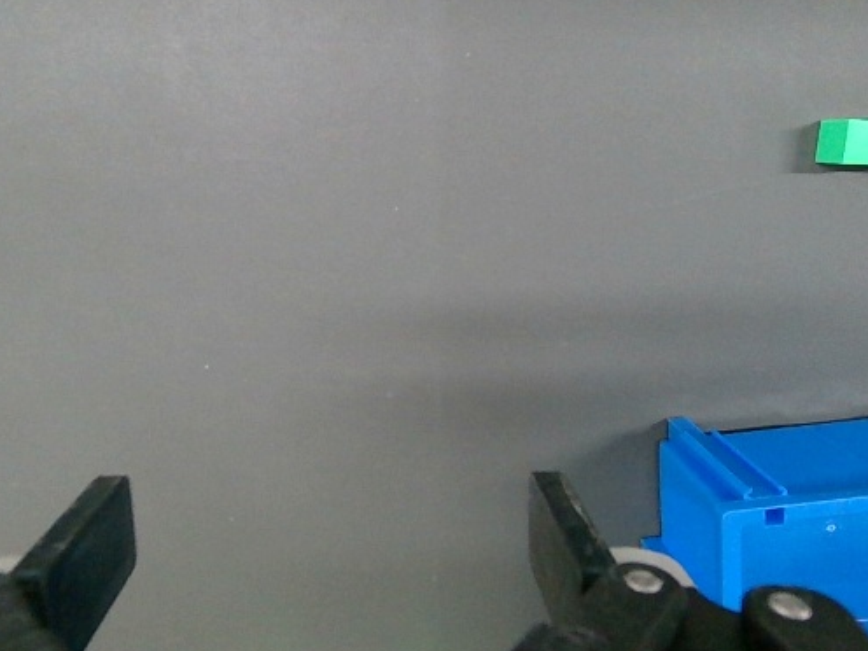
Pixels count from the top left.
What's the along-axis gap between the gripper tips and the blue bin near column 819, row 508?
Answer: 29.0 centimeters
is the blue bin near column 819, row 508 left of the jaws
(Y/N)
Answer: N
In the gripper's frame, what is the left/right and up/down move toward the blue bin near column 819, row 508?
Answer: right 31.6 centimeters, then down 13.3 centimeters
